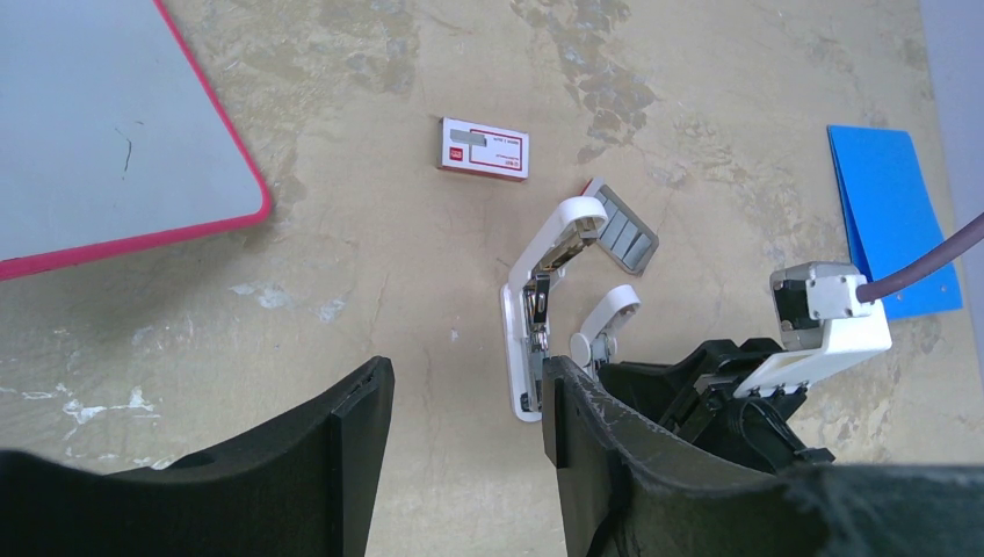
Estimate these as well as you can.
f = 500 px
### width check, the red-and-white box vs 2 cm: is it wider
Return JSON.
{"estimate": true}

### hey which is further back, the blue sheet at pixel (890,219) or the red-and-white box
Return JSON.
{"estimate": "blue sheet"}

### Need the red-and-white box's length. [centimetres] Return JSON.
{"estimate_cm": 6.7}

